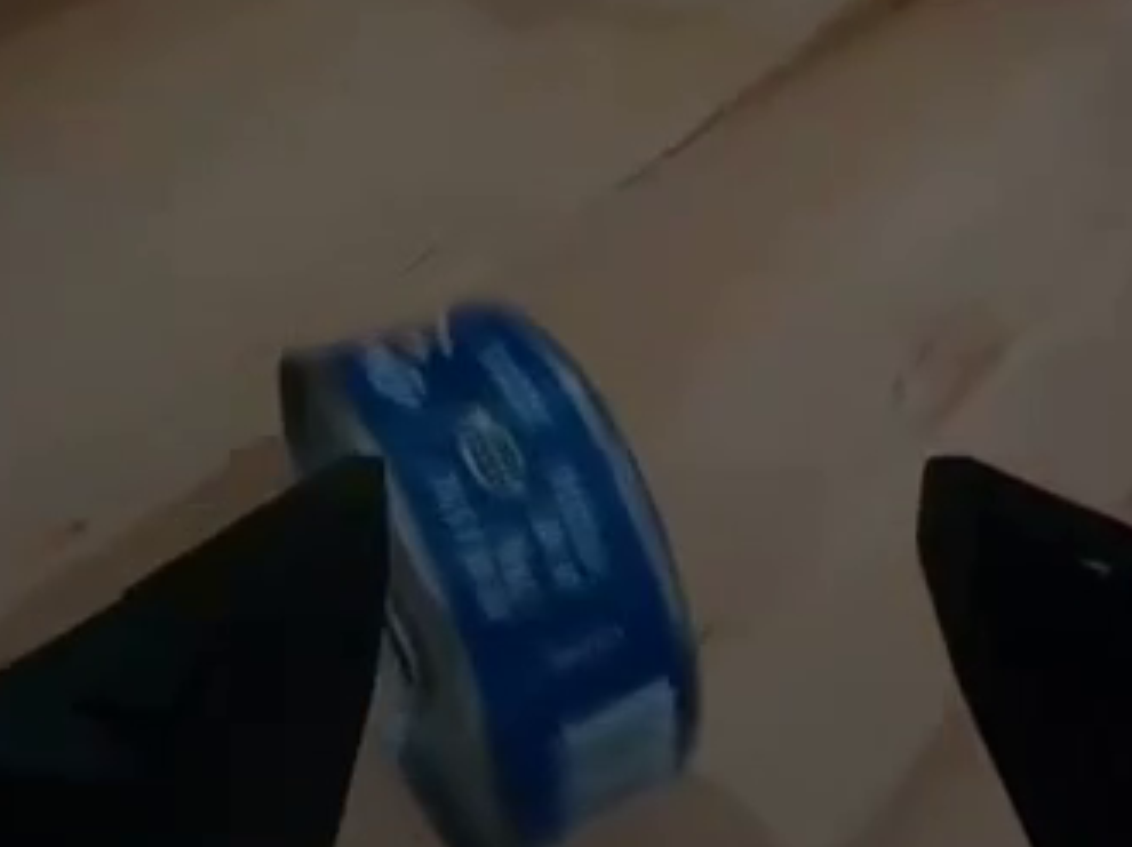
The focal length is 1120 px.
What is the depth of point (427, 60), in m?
0.266
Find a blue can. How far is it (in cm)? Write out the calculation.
Position in the image: (540, 642)
Edge pixels: (422, 326), (586, 817)
Apparent size = sqrt((586 - 422)^2 + (817 - 326)^2) = 518 px
Real size ≈ 6.9 cm
Distance = focal length * real size / apparent size = 1120 * 6.9 / 518 = 14.9 cm
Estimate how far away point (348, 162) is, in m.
0.250
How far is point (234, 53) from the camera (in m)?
0.255
